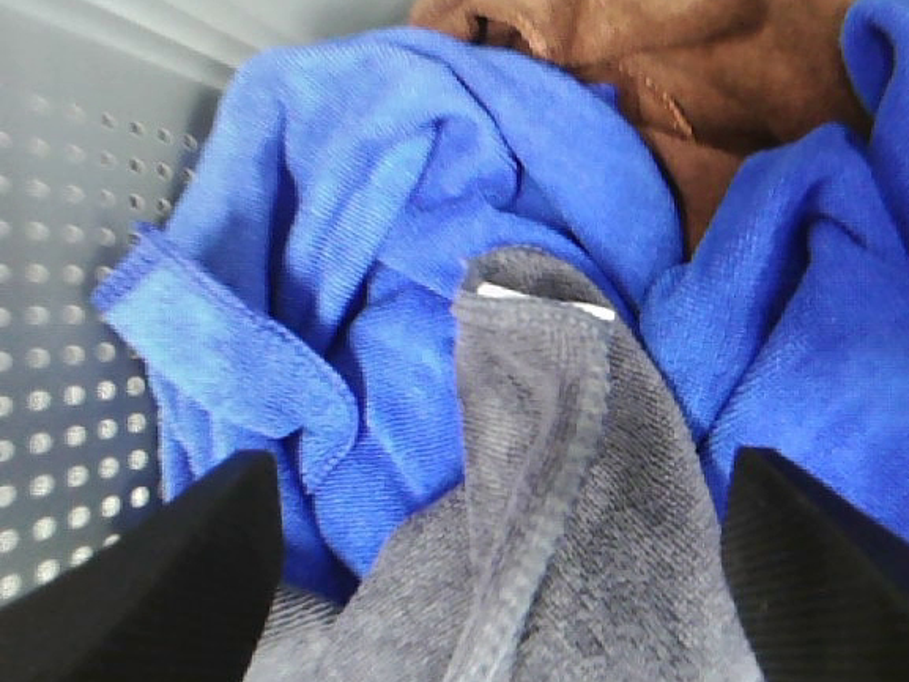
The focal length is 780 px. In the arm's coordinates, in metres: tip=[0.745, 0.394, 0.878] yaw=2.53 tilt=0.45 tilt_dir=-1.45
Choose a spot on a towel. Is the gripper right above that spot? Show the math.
Towel: pixel (552, 495)
Where the gripper would land: (525, 481)
Error right in the picture ≈ 0.005 m
Error up in the picture ≈ -0.002 m
Picture right, in the arm's axes = (cos(yaw), sin(yaw)) = (cos(2.53), sin(2.53)) = (-0.819, 0.574)
Picture up, in the arm's axes = (-sin(yaw), cos(yaw)) = (-0.574, -0.819)
Move = error right * picture right + error up * picture up = 0.005 * (-0.819, 0.574) + (-0.002) * (-0.574, -0.819) = (-0.003, 0.005) m
New position = tip + move = (0.745, 0.394) + (-0.003, 0.005) = (0.742, 0.399) m
Length of the move = sqrt((-0.003)^2 + 0.005^2) = 0.006 m
Lined up (within 0.02 m)? 0.006 < 0.02, so yes
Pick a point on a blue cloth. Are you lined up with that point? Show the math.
Blue cloth: pixel (364, 196)
Where the gripper would land: (525, 481)
Error right in the picture ≈ -0.060 m
Error up in the picture ≈ 0.056 m
Picture right, in the arm's axes = (cos(yaw), sin(yaw)) = (cos(2.53), sin(2.53)) = (-0.819, 0.574)
Picture up, in the arm's axes = (-sin(yaw), cos(yaw)) = (-0.574, -0.819)
Move = error right * picture right + error up * picture up = -0.060 * (-0.819, 0.574) + 0.056 * (-0.574, -0.819) = (0.017, -0.080) m
New position = tip + move = (0.745, 0.394) + (0.017, -0.080) = (0.762, 0.314) m
Length of the move = sqrt(0.017^2 + (-0.080)^2) = 0.082 m
Lined up (within 0.02 m)? 0.082 >= 0.02, so no
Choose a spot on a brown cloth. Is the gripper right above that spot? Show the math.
Brown cloth: pixel (693, 38)
Where the gripper would land: (525, 481)
Error right in the picture ≈ 0.020 m
Error up in the picture ≈ 0.102 m
Picture right, in the arm's axes = (cos(yaw), sin(yaw)) = (cos(2.53), sin(2.53)) = (-0.819, 0.574)
Picture up, in the arm's axes = (-sin(yaw), cos(yaw)) = (-0.574, -0.819)
Move = error right * picture right + error up * picture up = 0.020 * (-0.819, 0.574) + 0.102 * (-0.574, -0.819) = (-0.075, -0.072) m
New position = tip + move = (0.745, 0.394) + (-0.075, -0.072) = (0.670, 0.322) m
Length of the move = sqrt((-0.075)^2 + (-0.072)^2) = 0.104 m
Lined up (within 0.02 m)? 0.104 >= 0.02, so no
